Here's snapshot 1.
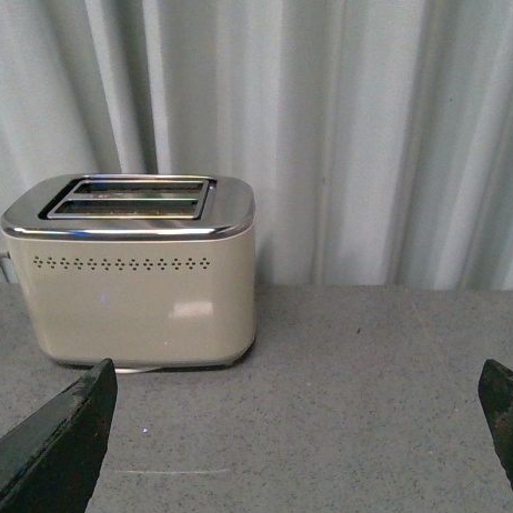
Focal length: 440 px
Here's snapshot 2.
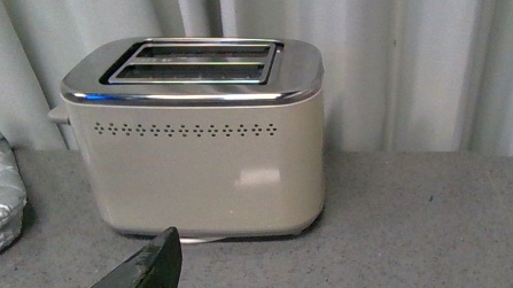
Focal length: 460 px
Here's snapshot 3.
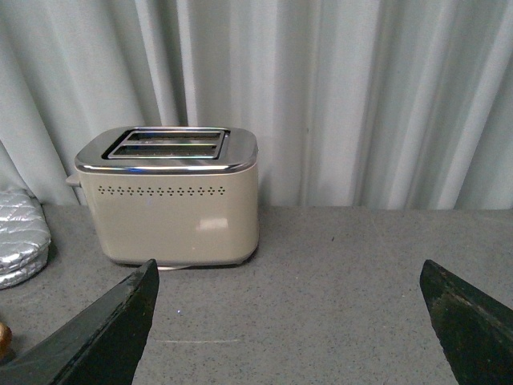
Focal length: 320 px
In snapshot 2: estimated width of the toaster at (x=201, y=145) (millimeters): 234
